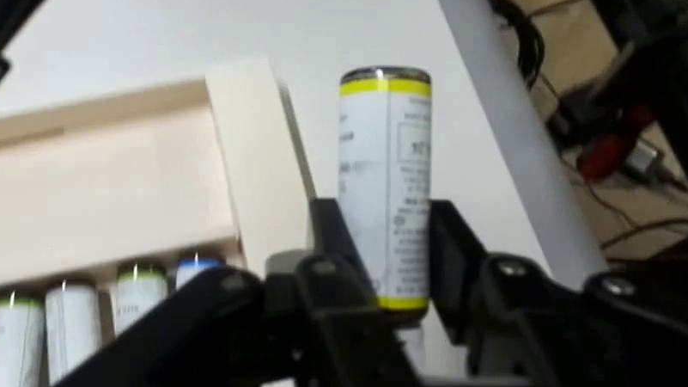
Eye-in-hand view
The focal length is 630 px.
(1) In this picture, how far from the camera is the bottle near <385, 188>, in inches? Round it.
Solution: It's 6 inches away.
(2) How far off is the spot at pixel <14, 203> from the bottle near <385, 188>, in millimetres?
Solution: It's about 240 millimetres.
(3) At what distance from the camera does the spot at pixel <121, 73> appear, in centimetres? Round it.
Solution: Its depth is about 35 centimetres.
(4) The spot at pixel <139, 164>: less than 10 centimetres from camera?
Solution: no
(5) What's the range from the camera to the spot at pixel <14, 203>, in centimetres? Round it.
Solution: It's 31 centimetres away.
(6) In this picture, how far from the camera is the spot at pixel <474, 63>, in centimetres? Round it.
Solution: About 37 centimetres.
